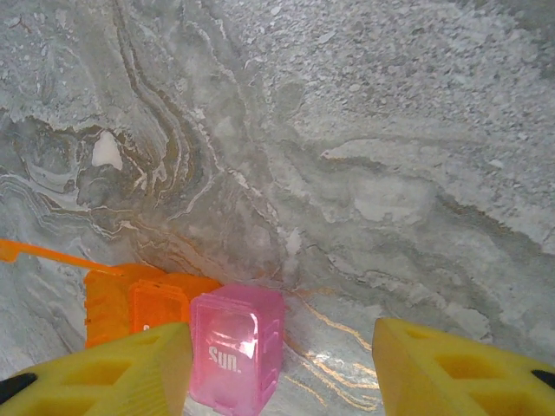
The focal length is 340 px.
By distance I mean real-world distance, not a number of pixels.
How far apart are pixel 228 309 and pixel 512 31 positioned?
116 millimetres

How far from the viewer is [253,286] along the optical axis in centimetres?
13.2

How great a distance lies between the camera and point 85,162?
170 mm

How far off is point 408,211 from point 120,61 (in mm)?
143

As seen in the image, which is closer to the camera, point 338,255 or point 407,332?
point 407,332

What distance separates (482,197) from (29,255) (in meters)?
0.230

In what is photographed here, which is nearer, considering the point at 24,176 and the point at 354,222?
the point at 354,222

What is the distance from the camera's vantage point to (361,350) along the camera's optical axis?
11.6 cm

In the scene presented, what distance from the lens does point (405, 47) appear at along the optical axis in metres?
0.104

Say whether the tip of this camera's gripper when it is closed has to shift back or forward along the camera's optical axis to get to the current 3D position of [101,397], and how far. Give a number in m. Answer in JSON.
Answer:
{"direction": "back", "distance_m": 0.036}

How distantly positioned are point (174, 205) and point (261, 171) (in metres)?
0.045

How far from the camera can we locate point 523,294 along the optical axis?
0.095 m

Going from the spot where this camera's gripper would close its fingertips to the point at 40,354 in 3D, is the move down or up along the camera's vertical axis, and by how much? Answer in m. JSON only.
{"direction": "down", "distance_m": 0.050}

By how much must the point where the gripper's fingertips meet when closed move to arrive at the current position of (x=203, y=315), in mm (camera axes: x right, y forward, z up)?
(-26, 21, -1)

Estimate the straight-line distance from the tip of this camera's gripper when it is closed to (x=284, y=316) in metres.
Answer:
0.033

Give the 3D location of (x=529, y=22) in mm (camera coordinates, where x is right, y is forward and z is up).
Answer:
(68, 91, 50)

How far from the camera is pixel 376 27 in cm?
10.7

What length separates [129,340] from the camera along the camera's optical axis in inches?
3.09

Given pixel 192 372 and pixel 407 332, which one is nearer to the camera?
pixel 407 332

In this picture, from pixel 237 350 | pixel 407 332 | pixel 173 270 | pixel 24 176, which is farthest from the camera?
pixel 24 176

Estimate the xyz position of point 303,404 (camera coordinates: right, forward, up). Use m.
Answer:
(0.009, 0.126, -0.074)

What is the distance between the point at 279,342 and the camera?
0.122 metres

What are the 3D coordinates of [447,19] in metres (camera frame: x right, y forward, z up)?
(0.050, 0.099, 0.056)

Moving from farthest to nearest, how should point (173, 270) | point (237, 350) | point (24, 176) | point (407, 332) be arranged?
point (24, 176), point (173, 270), point (237, 350), point (407, 332)

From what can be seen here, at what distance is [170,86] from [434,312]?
0.133 metres

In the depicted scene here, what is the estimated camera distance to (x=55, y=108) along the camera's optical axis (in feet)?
0.584

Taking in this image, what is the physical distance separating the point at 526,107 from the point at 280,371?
11.7 centimetres
